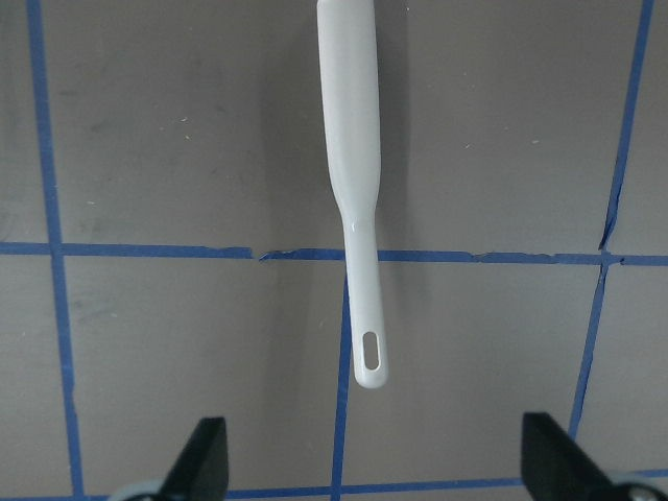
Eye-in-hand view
Question: As seen by the hand camera, should the hand move up or down to line up on the brush handle seen at (347, 25)?
(1) up
(2) down
Answer: 1

Question: In this picture, how far from the camera is the brush handle seen at (347, 25)?
(1) 60.1 cm
(2) 31.8 cm
(3) 113.6 cm
(4) 215.0 cm
Answer: 2

Question: how far sideways is the brush handle seen at (347, 25) from the tool tip
Answer: 0.6 cm left

